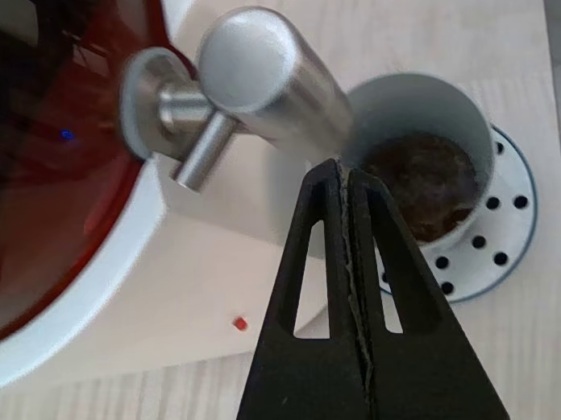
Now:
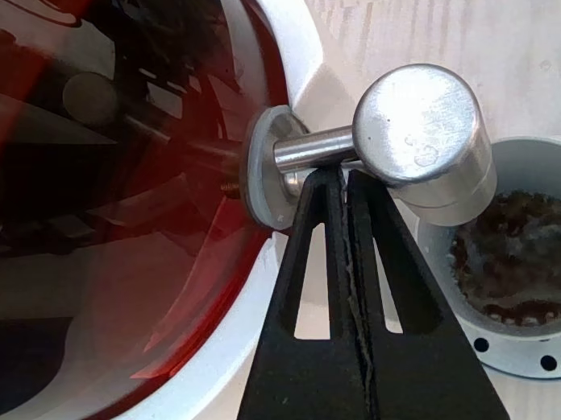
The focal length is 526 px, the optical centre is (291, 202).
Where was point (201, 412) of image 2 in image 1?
[91, 316]
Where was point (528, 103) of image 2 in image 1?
[433, 54]
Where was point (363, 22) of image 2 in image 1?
out of view
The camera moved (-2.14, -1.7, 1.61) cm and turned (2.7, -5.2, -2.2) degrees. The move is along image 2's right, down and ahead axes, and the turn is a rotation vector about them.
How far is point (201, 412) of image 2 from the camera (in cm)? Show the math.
Same point in image 1: (91, 316)
Lens distortion: small
With the camera's turn undone = (91, 316) rotated by (-2.7, 5.2, 2.2) degrees = (138, 332)
Disparity in y = 332 − 412 = -80 px
Pixels from centre = 332 − 202 = 130 px
Depth = (focal length × move down − pixels from centre × move ahead) / disparity = (526 × (-1.7) − 130 × 1.61) / (-80) = (-894.2 − 209.3) / (-80) = -1103.5 / (-80) = 13.8 cm
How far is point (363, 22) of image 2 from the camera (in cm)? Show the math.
Same point in image 1: out of view, so can't triangulate
Estimated depth ≈ 42.2 cm
